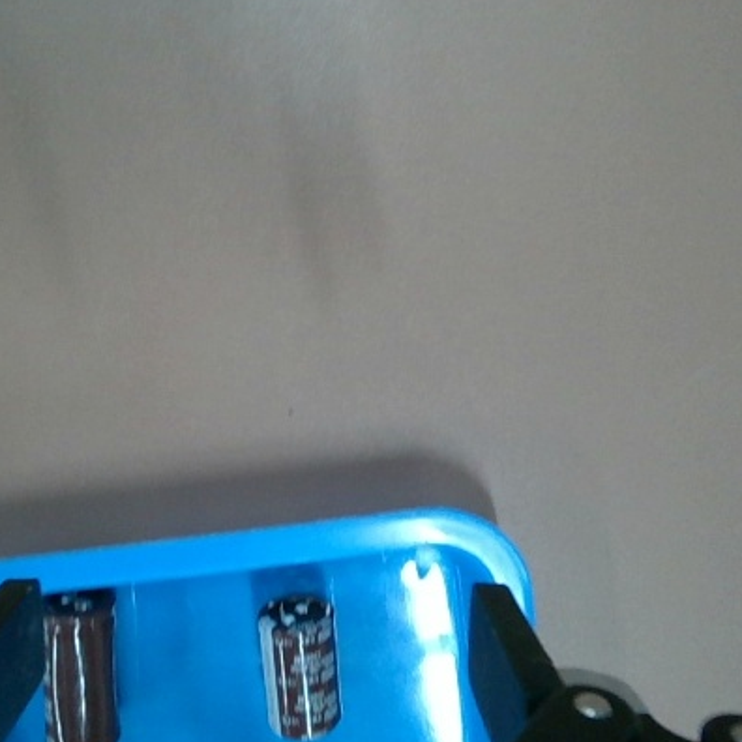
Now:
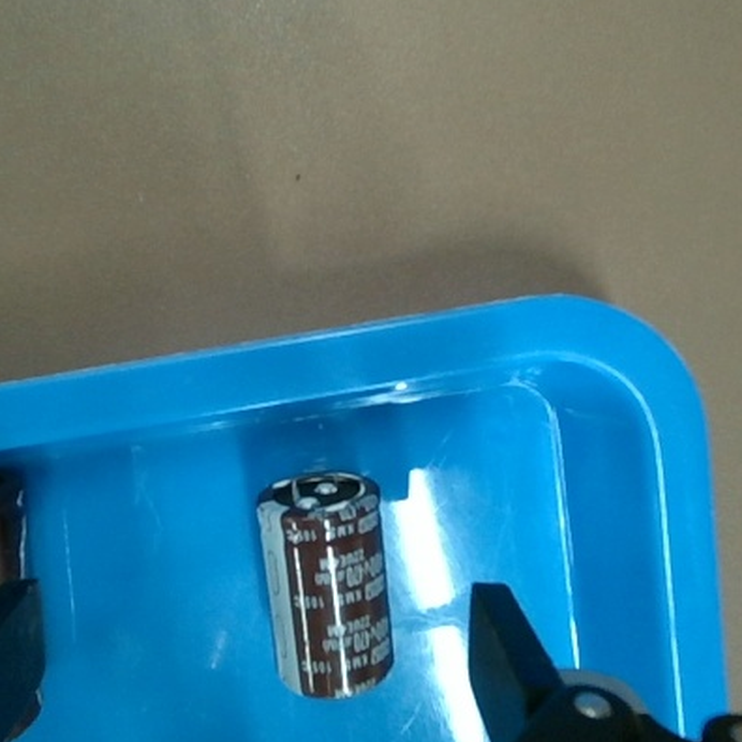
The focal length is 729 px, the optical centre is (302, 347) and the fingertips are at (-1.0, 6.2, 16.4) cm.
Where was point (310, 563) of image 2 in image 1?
[289, 659]
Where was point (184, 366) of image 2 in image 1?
[214, 541]
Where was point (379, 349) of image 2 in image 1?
[334, 535]
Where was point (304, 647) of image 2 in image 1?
[284, 709]
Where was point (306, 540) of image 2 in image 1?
[286, 645]
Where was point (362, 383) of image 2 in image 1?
[325, 554]
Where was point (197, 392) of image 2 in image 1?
[222, 556]
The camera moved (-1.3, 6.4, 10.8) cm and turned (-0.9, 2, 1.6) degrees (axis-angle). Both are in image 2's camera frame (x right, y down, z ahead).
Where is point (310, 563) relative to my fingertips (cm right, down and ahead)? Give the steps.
In image 1: (289, 659)
Lens distortion: small
Without the rotation = (289, 659) rotated by (0.9, -2, -1.6) degrees = (272, 646)
Disparity in y = 646 - 563 = 83 px
Pixels from centre = 646 - 347 = 299 px
Depth = (focal length × move down - pixels from centre × move ahead) / disparity = (729 × 6.4 - 299 × 10.8) / 83 = (4665.6 - 3229.2) / 83 = 1436.4 / 83 = 17.3 cm
Right of the camera = (x - centre x) × depth / focal length = (310 - 302) × 17.3 / 729 = 0.2 cm
Down from the camera = (y - centre y) × depth / focal length = (563 - 347) × 17.3 / 729 = 5.1 cm
From the fingertips = (right, down, depth) - fingertips = (0.2, 5.1, 17.3) - (-1.0, 6.2, 16.4) = (1.2, -1.1, 0.9) cm
Between the fingers? maybe
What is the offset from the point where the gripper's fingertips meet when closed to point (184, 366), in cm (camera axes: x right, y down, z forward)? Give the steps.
In image 1: (214, 541)
Lens distortion: small
Without the rotation = (214, 541) rotated by (0.9, -2, -1.6) degrees = (194, 532)
Disparity in y = 532 - 366 = 166 px
Pixels from centre = 532 - 347 = 185 px
Depth = (focal length × move down - pixels from centre × move ahead) / disparity = (729 × 6.4 - 185 × 10.8) / 166 = (4665.6 - 1998) / 166 = 2667.6 / 166 = 16.1 cm
Right of the camera = (x - centre x) × depth / focal length = (184 - 302) × 16.1 / 729 = -2.6 cm
Down from the camera = (y - centre y) × depth / focal length = (366 - 347) × 16.1 / 729 = 0.4 cm
From the fingertips = (right, down, depth) - fingertips = (-2.6, 0.4, 16.1) - (-1.0, 6.2, 16.4) = (-1.6, -5.8, -0.3) cm
Between the fingers? no
